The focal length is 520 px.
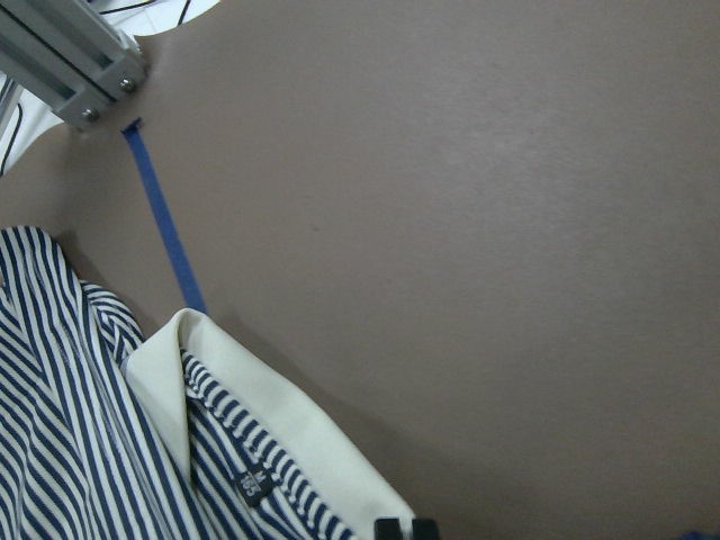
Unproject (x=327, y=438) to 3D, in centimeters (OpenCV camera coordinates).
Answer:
(-1.3, 6.5, 19.9)

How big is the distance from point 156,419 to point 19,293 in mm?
144

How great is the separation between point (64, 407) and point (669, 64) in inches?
12.79

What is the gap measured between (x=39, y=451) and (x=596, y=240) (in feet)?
0.90

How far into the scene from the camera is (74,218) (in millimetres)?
338

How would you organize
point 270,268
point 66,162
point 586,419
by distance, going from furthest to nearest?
1. point 66,162
2. point 270,268
3. point 586,419

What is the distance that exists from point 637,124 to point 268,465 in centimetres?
20.6

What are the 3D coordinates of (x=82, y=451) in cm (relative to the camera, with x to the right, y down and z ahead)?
(-13.1, 8.6, 24.4)

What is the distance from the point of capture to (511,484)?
18.5 centimetres

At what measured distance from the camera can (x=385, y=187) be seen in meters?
0.26

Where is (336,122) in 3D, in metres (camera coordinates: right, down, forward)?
(-0.013, -0.080, 0.283)

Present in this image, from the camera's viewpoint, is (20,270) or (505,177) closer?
(505,177)

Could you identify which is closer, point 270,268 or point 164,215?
point 270,268

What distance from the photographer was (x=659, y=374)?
0.18 meters

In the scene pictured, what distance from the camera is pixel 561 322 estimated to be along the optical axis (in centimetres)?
20.0

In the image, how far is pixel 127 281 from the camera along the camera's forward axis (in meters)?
0.30

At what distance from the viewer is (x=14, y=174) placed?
38.5 centimetres

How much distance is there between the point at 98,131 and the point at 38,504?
23.9 centimetres

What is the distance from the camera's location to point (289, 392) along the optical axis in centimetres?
21.6

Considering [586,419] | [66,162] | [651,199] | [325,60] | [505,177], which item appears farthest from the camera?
[66,162]

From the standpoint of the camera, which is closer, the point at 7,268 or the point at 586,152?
the point at 586,152

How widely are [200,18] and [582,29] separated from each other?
10.16 inches

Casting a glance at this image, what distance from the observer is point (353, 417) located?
217 millimetres
